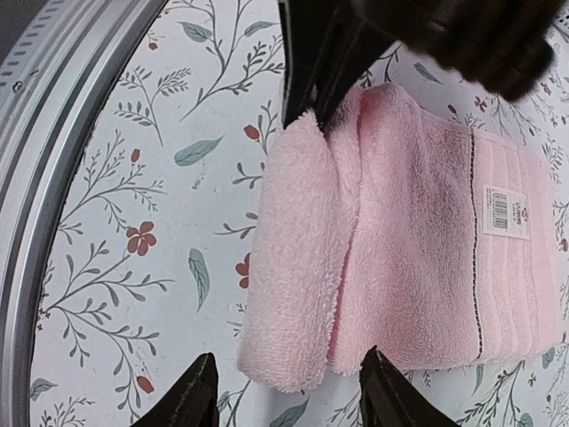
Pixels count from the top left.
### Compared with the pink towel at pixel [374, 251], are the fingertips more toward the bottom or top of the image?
bottom

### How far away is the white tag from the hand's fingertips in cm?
about 16.9cm

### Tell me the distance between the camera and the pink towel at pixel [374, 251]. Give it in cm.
about 13.3cm

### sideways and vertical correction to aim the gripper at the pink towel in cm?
right by 3.9cm, up by 1.4cm

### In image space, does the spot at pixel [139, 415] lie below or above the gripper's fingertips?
below

